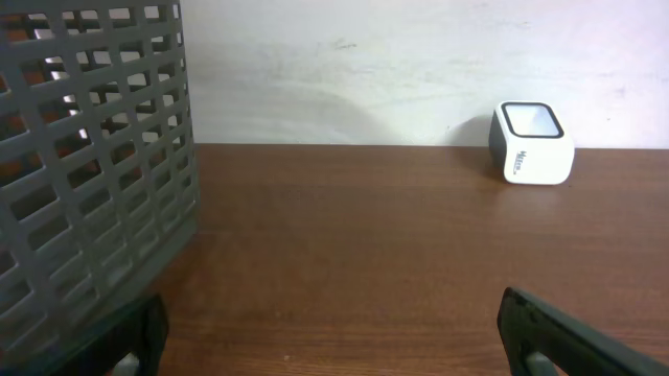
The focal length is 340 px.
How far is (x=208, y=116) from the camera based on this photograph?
2.105 feet

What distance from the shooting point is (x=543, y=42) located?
53.3cm

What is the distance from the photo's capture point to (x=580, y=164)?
0.557m

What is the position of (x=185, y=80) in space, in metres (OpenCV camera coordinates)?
(-0.149, -0.107, 0.333)

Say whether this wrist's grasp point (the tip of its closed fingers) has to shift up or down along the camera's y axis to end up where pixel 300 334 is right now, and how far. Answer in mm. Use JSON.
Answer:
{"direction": "down", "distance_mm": 89}

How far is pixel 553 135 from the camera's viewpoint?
485 mm

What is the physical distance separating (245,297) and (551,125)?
0.493 metres

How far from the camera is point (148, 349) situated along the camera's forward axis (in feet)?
0.282

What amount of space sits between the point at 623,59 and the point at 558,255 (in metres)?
0.388

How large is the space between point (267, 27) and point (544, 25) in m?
0.440

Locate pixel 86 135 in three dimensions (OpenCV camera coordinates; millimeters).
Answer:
(-170, -37, 228)

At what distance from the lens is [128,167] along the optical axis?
270mm

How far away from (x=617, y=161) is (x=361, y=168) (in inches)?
17.15

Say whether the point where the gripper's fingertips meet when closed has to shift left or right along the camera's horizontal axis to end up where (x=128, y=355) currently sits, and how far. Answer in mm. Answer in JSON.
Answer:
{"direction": "left", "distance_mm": 49}

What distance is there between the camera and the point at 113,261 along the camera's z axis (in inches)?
10.80

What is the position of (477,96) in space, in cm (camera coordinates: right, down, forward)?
(24.2, -15.9, 58.2)

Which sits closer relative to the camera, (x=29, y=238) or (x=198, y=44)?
(x=29, y=238)

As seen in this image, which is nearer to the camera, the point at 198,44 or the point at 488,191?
the point at 488,191

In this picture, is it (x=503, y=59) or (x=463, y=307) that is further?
(x=503, y=59)

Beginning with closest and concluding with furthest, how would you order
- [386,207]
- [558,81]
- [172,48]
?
[172,48] < [386,207] < [558,81]

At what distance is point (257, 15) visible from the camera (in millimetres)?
553

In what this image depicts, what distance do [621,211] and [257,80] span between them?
58.4cm

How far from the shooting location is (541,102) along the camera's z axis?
535 millimetres

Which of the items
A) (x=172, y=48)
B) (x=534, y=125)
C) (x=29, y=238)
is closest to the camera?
(x=29, y=238)

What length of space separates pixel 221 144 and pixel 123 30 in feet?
1.343

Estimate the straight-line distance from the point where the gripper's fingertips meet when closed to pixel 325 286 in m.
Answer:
0.245

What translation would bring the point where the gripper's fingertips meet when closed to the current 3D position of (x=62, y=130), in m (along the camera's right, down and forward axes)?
(-0.168, -0.070, 0.111)
